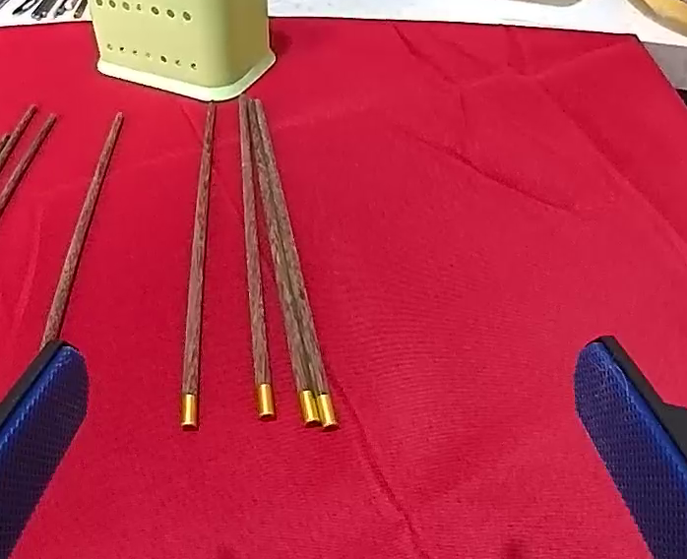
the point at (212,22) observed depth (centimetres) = 37.9
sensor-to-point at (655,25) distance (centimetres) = 53.9
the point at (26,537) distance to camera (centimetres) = 21.9
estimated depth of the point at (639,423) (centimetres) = 8.8
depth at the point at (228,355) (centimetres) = 28.7
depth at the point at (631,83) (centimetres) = 44.7
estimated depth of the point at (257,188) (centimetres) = 36.2
